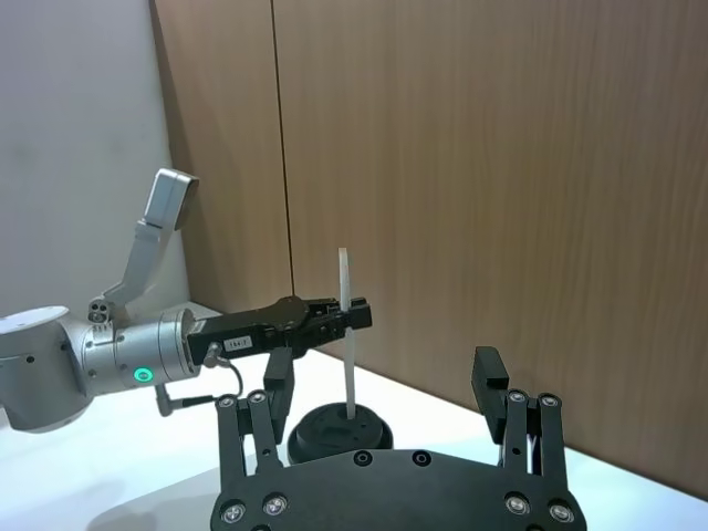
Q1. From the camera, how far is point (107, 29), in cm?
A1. That's 75.9 centimetres.

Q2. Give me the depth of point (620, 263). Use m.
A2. It's about 0.408 metres away.

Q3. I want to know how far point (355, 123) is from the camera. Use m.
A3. About 0.574 metres.

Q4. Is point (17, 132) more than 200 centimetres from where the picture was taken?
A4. No

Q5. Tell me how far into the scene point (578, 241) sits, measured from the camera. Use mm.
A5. About 429 millimetres.

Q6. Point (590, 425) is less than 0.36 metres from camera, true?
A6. No

